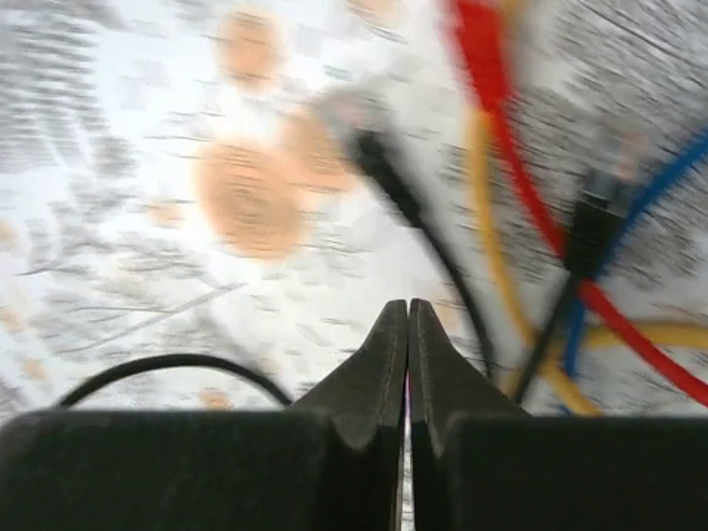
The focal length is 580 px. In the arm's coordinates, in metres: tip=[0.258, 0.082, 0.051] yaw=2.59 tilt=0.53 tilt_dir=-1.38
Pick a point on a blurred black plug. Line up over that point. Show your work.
Blurred black plug: at (592, 213)
Where the gripper would land: (460, 242)
Error right in the picture ≈ 0.039 m
Error up in the picture ≈ 0.024 m
Picture right, in the arm's axes = (cos(yaw), sin(yaw)) = (cos(2.59), sin(2.59)) = (-0.852, 0.524)
Picture up, in the arm's axes = (-sin(yaw), cos(yaw)) = (-0.524, -0.852)
Move = error right * picture right + error up * picture up = 0.039 * (-0.852, 0.524) + 0.024 * (-0.524, -0.852) = (-0.046, 0.000) m
Goal = tip + move = (0.258, 0.082) + (-0.046, 0.000) = (0.212, 0.082) m
Length of the move = sqrt((-0.046)^2 + 0.000^2) = 0.046 m
Lined up before the move (within 0.02 m)? 0.046 >= 0.02, so no
